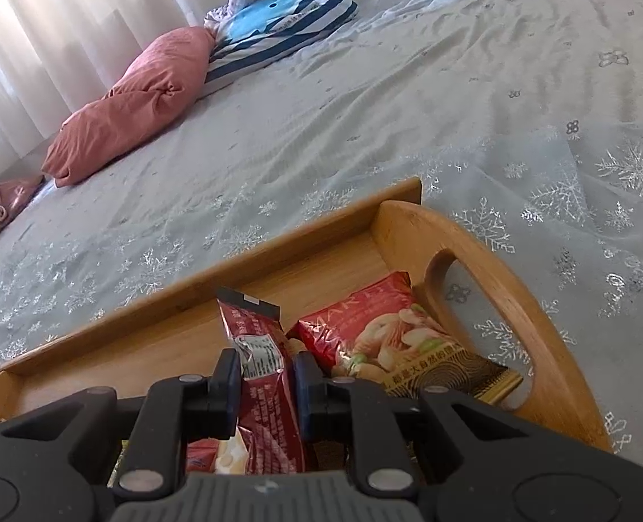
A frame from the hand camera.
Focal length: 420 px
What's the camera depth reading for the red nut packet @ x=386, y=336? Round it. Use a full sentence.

Measured from the camera, the red nut packet @ x=386, y=336 is 5 in away.

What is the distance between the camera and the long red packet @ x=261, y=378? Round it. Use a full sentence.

The long red packet @ x=261, y=378 has a depth from the camera of 5 in.

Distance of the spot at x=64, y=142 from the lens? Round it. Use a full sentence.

As far as I can tell, the spot at x=64, y=142 is 35 in from the camera.

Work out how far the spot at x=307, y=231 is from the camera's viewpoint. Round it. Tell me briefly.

The spot at x=307, y=231 is at a depth of 10 in.

